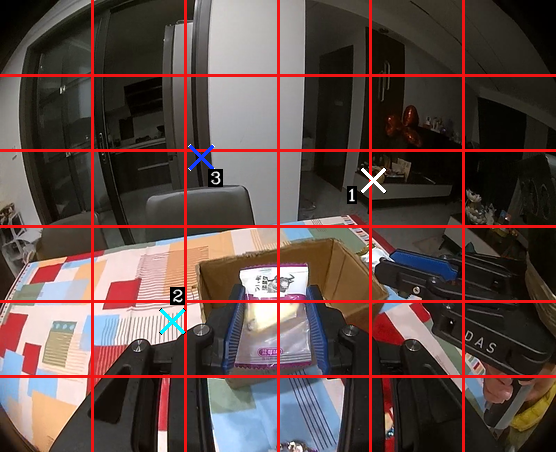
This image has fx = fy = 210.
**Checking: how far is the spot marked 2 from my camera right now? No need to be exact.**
It's about 14 inches away.

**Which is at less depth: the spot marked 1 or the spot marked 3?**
The spot marked 3 sits closer.

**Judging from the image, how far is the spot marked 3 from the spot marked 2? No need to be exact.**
Just about 42 inches.

